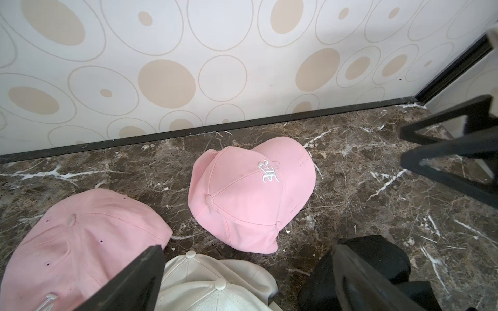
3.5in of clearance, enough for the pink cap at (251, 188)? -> no
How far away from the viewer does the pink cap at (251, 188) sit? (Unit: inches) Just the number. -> 11
